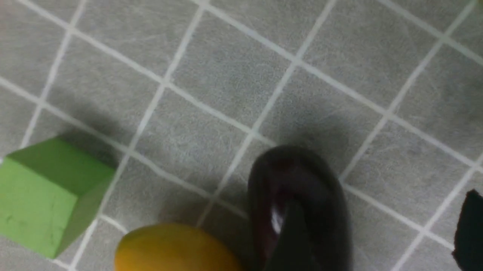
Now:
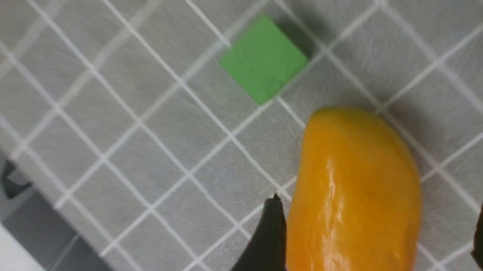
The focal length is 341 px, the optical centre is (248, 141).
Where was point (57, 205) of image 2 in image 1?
out of view
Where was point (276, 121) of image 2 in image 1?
[108, 242]
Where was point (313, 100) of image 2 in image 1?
[137, 209]
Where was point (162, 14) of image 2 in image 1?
out of view
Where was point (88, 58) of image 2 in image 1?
out of view
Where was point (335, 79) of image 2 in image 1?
[151, 181]
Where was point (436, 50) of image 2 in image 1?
[244, 120]
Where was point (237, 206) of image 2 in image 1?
out of view
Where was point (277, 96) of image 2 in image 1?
[99, 214]
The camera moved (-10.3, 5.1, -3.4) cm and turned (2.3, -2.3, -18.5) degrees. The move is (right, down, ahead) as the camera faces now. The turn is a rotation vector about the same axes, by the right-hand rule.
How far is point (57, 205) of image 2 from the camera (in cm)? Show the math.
In image 1: out of view, so can't triangulate
Estimated depth ≈ 26.6 cm
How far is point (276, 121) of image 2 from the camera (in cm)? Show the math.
In image 1: (108, 242)
Lens distortion: small
Corrected for the turn = (108, 242) rotated by (-2.3, 2.3, 18.5) degrees = (96, 208)
Shift in x = 96 − 276 = -180 px
Pixels from centre = 96 − 248 = -152 px
Depth = (focal length × move right − pixels from centre × move ahead) ÷ shift = (341 × (-10.3) − (-152) × (-3.4)) ÷ (-180) = (-3512.3 − 516.8) ÷ (-180) = -4029.1 ÷ (-180) = 22.4 cm
